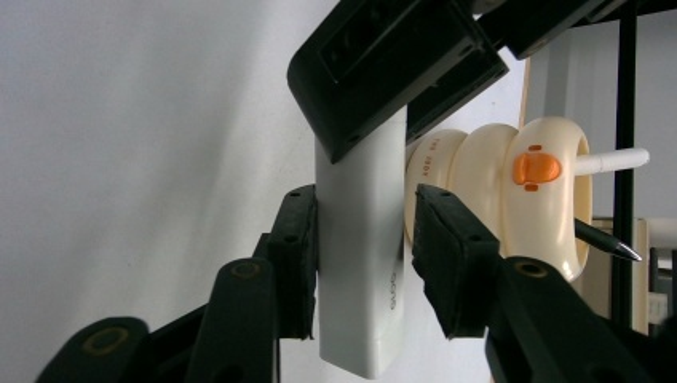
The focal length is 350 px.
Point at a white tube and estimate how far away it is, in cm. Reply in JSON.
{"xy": [360, 182], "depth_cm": 7.7}
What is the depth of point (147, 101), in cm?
11.8
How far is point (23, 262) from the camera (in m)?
0.094
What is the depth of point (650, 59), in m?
1.202
